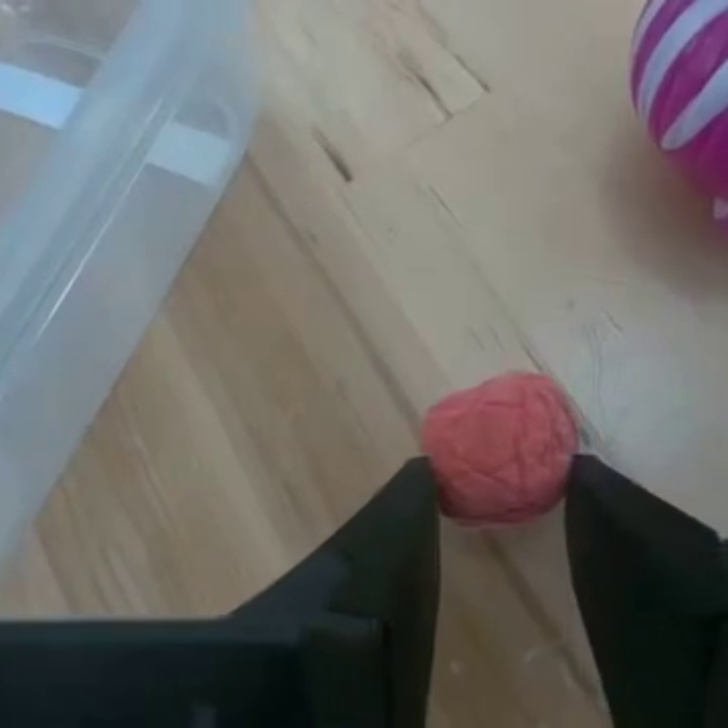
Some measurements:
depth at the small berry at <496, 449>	9.7 cm
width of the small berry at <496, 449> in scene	2.4 cm
